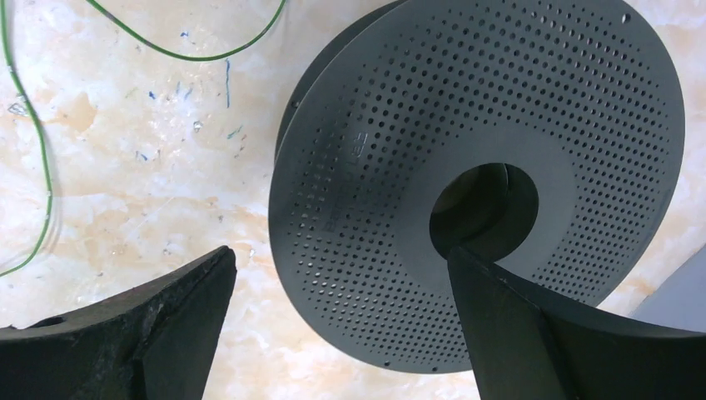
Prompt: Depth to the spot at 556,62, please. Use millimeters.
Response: 140 mm

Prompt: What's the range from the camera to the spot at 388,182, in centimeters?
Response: 15.2 cm

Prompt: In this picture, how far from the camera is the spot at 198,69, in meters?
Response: 0.183 m

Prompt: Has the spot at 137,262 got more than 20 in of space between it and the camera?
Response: No

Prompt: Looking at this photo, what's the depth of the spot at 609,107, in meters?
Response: 0.152 m

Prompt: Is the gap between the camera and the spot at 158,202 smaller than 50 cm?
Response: Yes

